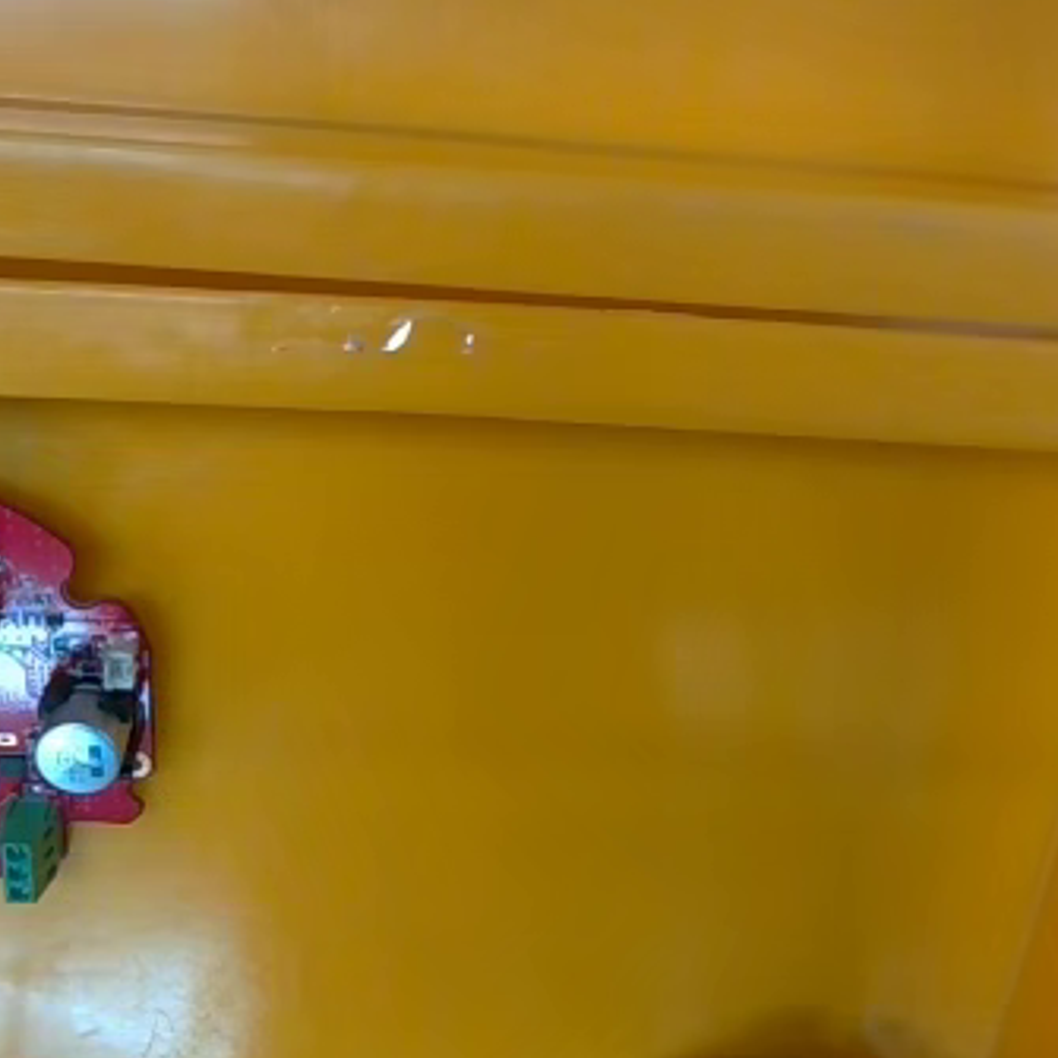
Question: How wide is the green connector block seen at (30, 838), so I know how far to open the claw? I need it in mm.
Answer: About 12 millimetres, judging by the image.

Question: What depth would a depth sensor at the camera report for the green connector block seen at (30, 838)? I need it in mm.
Answer: Maybe 241 millimetres.

Question: Length of the green connector block seen at (30, 838)? I need it in mm.
Answer: It comes to about 20 millimetres.

